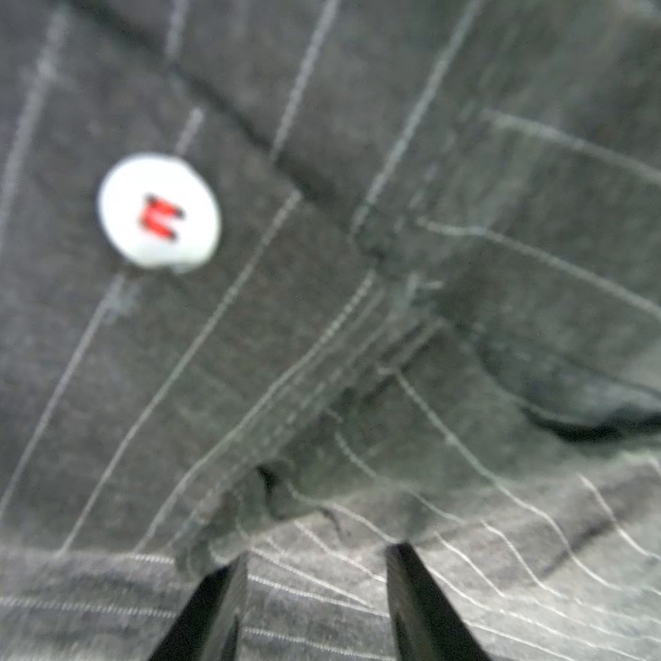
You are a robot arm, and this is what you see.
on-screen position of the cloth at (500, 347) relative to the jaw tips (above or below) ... above
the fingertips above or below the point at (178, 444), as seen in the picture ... below
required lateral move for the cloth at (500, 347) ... right
